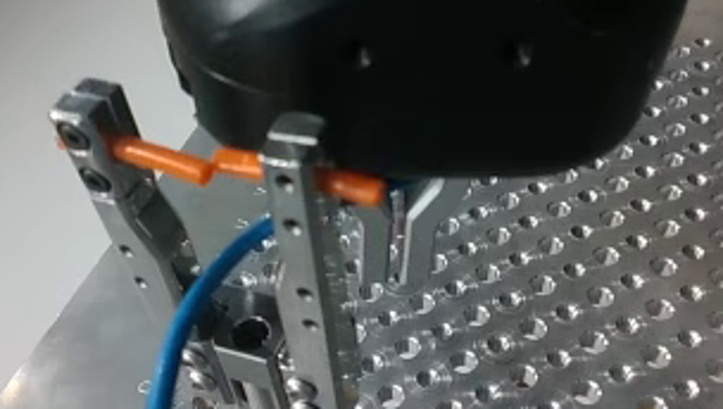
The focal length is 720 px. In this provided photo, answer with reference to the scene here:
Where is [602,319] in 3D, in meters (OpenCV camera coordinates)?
(0.087, 0.042, 0.262)

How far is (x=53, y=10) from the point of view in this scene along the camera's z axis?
6.025ft

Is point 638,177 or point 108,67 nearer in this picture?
point 638,177

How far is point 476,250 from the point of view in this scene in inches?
11.50

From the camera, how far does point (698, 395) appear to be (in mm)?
237

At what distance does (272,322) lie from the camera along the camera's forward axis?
11.2 centimetres

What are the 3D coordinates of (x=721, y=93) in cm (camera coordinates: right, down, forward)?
(16.4, -5.0, 33.8)

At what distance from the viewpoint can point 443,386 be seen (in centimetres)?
24.8

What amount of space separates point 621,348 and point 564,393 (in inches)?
1.09

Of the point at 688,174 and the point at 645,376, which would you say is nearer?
the point at 645,376

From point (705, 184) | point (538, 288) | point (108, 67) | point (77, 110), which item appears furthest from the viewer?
point (108, 67)

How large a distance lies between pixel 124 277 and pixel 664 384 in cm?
20.2

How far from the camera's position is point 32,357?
0.26 meters

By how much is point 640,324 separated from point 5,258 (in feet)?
4.26

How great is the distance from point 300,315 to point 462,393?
164mm

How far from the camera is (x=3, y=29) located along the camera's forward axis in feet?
5.93

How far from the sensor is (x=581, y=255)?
28.5 centimetres

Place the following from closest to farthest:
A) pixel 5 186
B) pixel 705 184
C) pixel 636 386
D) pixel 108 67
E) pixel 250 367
pixel 250 367, pixel 636 386, pixel 705 184, pixel 5 186, pixel 108 67

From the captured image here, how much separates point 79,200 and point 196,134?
114.0 cm

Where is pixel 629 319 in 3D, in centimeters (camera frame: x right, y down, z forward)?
(9.6, 4.1, 26.1)

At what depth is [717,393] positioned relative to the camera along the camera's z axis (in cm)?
23.7

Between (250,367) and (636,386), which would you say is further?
(636,386)

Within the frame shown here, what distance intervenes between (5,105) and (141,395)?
1560 mm
